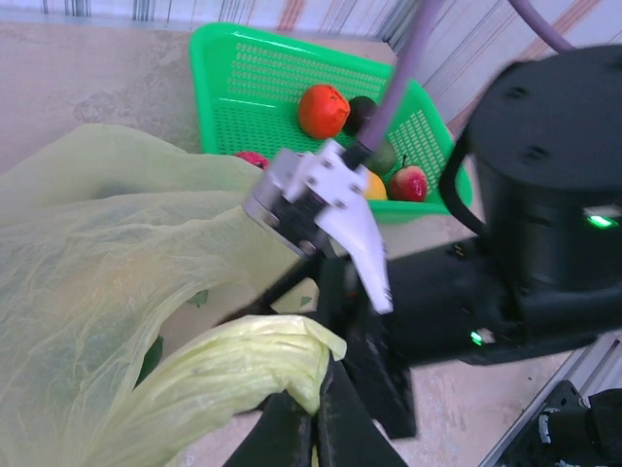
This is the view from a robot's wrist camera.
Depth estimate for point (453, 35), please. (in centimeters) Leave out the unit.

78.3

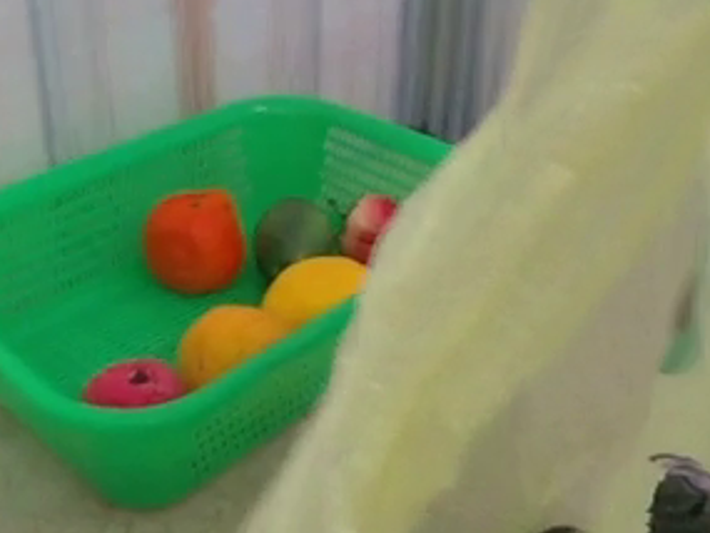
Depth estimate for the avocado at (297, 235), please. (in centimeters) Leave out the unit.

68.7

